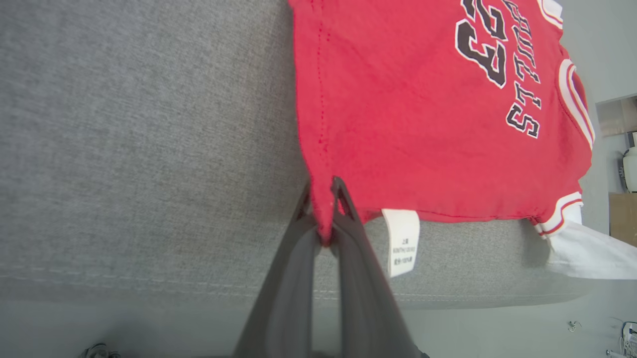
The physical length of the white label comes to roughly 3.2 cm.
In this image, the depth of the white label is roughly 12.1 cm.
